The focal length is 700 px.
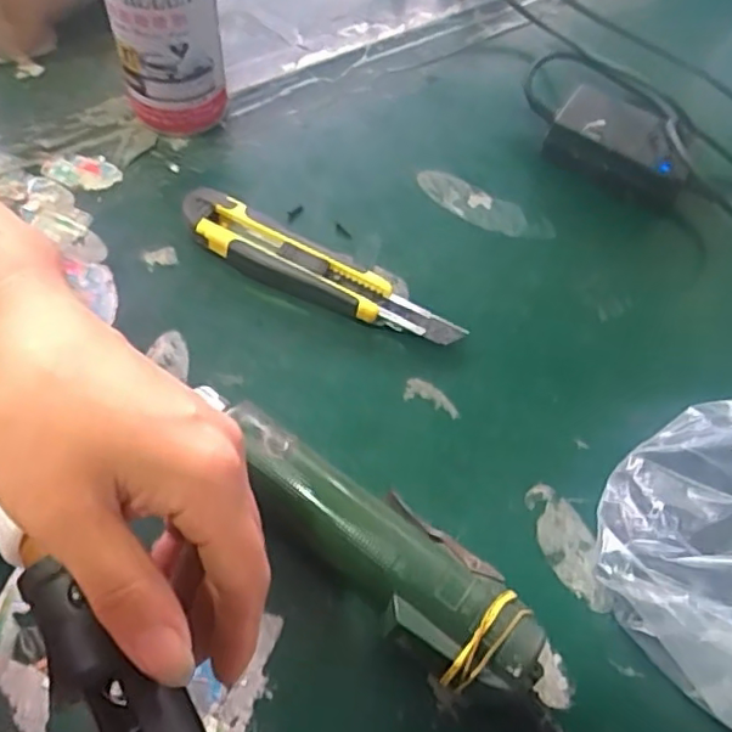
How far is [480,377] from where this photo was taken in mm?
412

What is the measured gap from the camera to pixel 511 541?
1.202ft

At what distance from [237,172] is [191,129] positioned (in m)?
0.044

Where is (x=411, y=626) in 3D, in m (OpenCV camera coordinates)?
(0.020, 0.113, 0.304)

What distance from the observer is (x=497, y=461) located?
1.273 feet

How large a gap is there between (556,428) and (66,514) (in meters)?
0.279

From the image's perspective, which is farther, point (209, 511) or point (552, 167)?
point (552, 167)

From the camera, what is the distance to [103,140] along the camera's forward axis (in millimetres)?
467

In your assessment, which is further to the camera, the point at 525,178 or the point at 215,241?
the point at 525,178

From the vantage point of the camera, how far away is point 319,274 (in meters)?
0.415

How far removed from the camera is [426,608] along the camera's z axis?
31.0cm

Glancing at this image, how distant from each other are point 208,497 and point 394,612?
128mm

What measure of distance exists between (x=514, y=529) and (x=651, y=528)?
67mm

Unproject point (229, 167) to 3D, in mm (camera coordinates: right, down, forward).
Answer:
(-91, -133, 468)

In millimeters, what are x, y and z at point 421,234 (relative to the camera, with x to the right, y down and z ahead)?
(36, -87, 461)

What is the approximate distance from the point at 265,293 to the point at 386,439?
0.387 feet

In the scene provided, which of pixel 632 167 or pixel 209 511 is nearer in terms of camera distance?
pixel 209 511

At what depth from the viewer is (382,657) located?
1.091 ft

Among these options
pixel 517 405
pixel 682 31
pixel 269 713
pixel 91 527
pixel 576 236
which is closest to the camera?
pixel 91 527

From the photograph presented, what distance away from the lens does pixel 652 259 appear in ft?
1.521

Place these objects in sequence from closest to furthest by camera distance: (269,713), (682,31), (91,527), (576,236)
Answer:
1. (91,527)
2. (269,713)
3. (576,236)
4. (682,31)

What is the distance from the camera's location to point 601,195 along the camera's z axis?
18.83 inches

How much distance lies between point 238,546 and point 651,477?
23.4 centimetres
